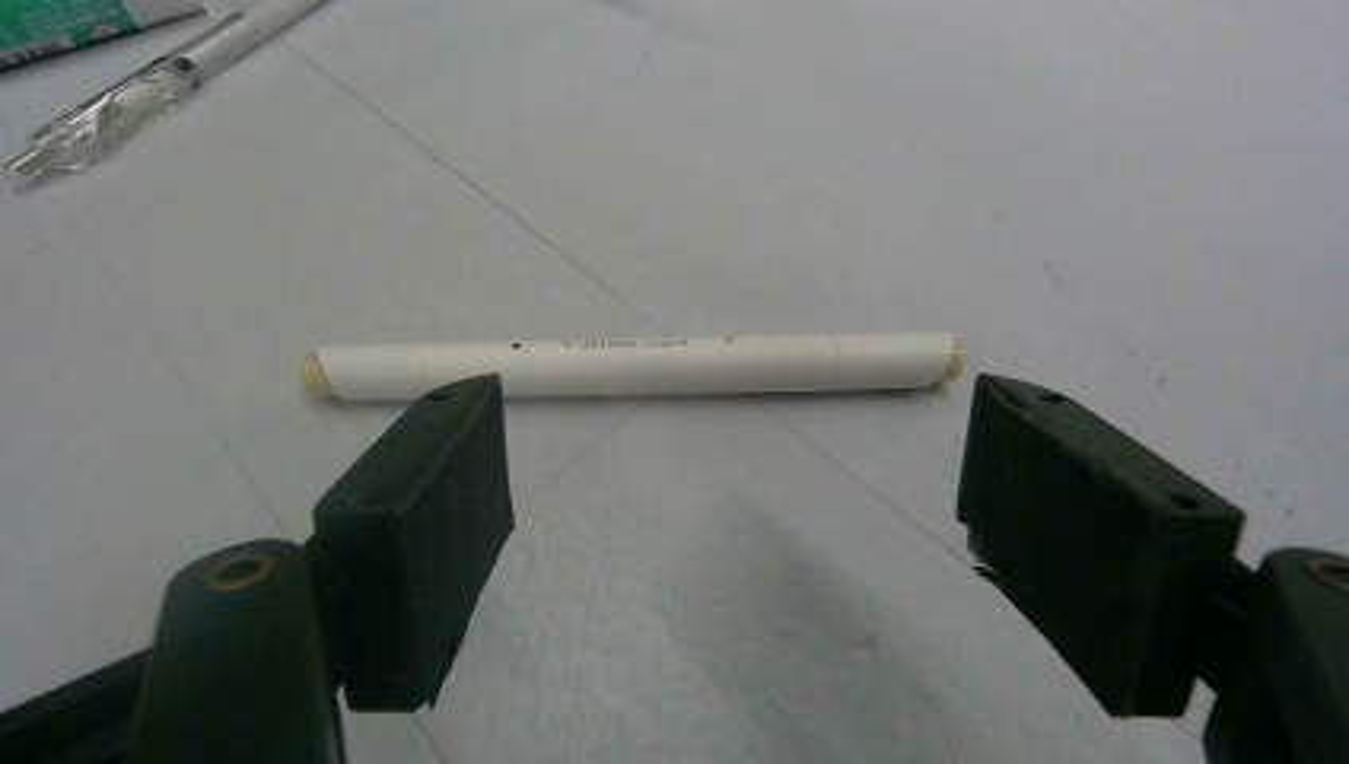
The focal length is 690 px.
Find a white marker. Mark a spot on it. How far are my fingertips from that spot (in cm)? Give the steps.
Where the fingertips would meet: pixel (727, 434), depth ~ 11.2 cm
White marker: pixel (637, 367), depth ~ 15.4 cm
Ahead = object depth - fingertip depth = 15.4 - 11.2 = 4.2 cm
Right of the fingertips ~ -1.7 cm
Down from the fingertips ~ -1.2 cm
Total distance = sqrt(ahead**2 + right**2 + down**2) = sqrt(4.2**2 + (-1.7)**2 + (-1.2)**2) = 4.7 cm
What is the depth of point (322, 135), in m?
0.226
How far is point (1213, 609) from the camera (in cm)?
6.6
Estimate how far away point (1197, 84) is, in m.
0.233
